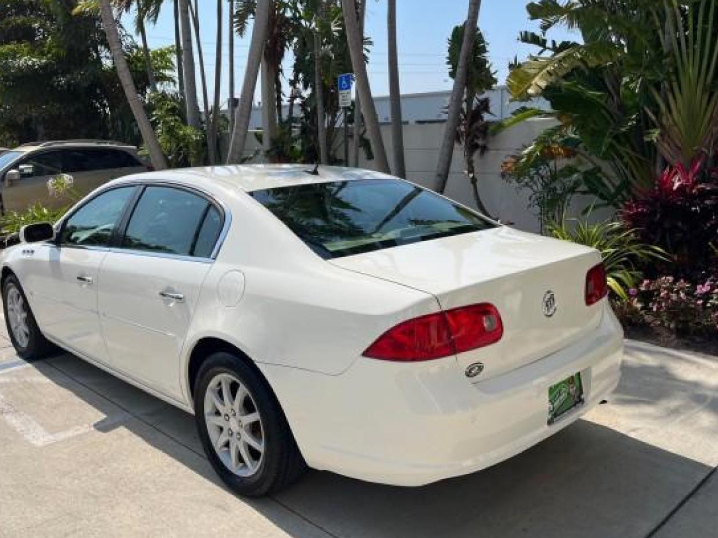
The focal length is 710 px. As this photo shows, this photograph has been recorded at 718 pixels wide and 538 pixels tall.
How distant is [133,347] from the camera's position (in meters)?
4.04

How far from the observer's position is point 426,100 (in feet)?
45.5

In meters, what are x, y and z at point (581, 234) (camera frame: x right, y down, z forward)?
(2.00, -0.31, 6.43)

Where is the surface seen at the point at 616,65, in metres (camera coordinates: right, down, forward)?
(2.72, -2.15, 7.54)

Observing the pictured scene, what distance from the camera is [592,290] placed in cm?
352

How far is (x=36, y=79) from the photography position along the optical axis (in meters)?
18.8

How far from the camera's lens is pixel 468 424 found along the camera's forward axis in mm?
2743

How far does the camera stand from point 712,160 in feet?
23.6

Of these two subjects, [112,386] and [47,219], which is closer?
[112,386]

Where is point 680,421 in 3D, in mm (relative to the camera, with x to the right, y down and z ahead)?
(1841, 878, 4129)

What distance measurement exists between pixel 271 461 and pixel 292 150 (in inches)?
417

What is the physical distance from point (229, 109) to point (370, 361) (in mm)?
13852

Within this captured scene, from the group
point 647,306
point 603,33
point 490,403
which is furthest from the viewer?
point 603,33

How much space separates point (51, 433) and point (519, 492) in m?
2.76

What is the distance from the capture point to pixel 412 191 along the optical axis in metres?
4.31

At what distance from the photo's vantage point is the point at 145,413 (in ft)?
14.8

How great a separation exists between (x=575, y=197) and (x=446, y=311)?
6.89 metres

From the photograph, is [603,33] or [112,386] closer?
[112,386]

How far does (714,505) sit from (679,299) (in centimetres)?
262

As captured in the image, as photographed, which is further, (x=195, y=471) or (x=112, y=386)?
(x=112, y=386)

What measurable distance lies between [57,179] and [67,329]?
25.3 feet

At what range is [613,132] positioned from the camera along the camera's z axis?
7487 mm

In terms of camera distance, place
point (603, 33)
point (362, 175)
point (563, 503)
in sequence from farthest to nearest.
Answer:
point (603, 33), point (362, 175), point (563, 503)
